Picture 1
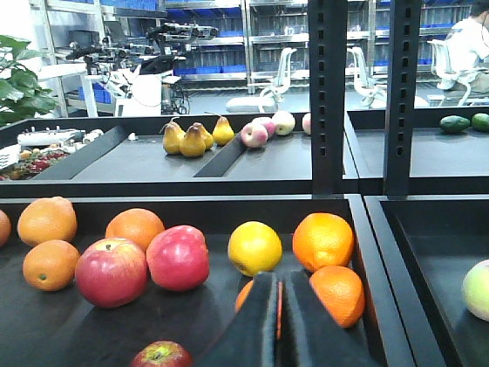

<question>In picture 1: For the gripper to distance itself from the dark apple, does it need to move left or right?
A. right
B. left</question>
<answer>A.</answer>
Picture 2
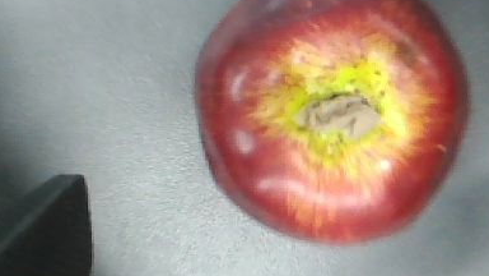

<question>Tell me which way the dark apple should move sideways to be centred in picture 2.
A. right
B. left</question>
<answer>B.</answer>
